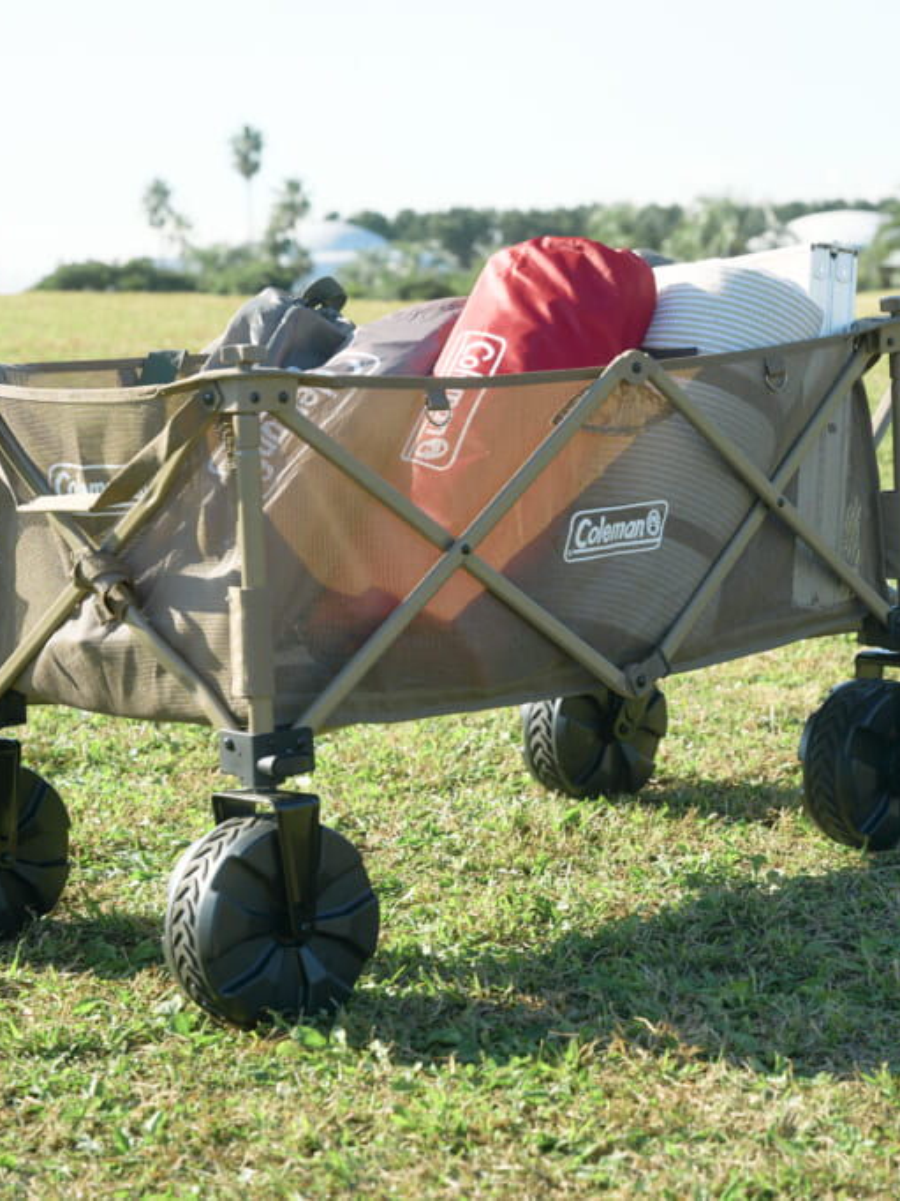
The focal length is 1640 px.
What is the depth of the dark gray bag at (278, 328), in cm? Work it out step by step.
Opposite edges: (204, 352), (354, 325)
True size ≈ 30.7 cm
Size in the image = √((354 − 204)² + (352 − 325)²) = 152 px
Depth = focal length × true size / size in the image = 1640 × 30.7 / 152 = 331.2 cm
